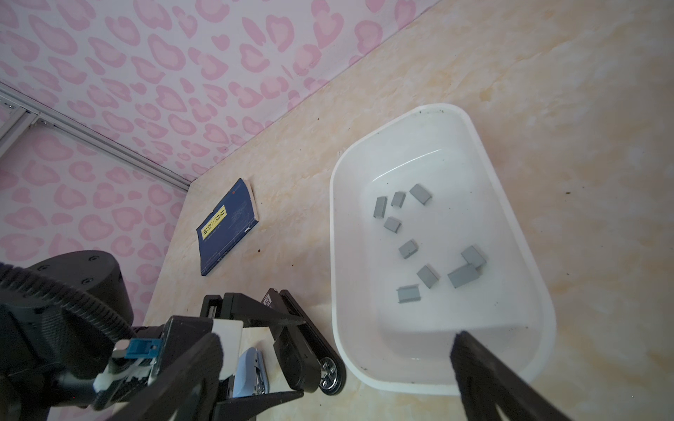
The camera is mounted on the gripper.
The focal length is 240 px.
which nearer pixel 176,189 vs pixel 612,333 - Pixel 612,333
pixel 285,194 → pixel 176,189 length - 25.2 inches
range delta pixel 285,194 minus pixel 213,371 - 15.0 inches
camera-to-pixel 400,307 distance - 9.9 inches
distance pixel 400,307 to pixel 576,169 - 7.9 inches
range to pixel 523,51 - 11.3 inches
pixel 576,169 observed depth - 8.2 inches
